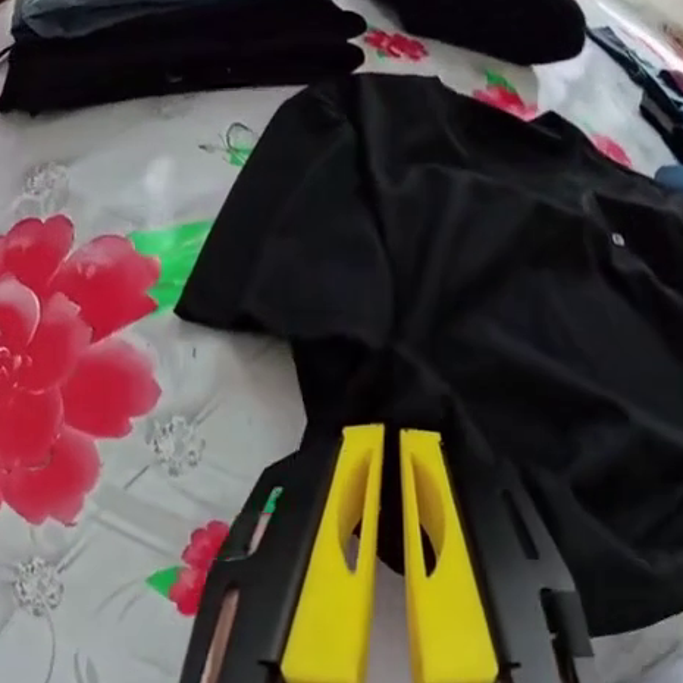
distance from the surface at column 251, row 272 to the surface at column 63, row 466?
about 0.180 m
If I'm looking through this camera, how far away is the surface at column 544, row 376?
about 0.325 m
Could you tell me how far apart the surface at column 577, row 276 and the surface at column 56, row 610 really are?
about 0.526 m
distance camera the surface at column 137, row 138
about 0.343 m
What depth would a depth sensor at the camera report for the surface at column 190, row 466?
about 0.245 m
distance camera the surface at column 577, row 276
about 0.388 m
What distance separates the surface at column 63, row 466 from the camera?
about 0.227 m
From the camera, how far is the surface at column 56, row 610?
about 0.188 m
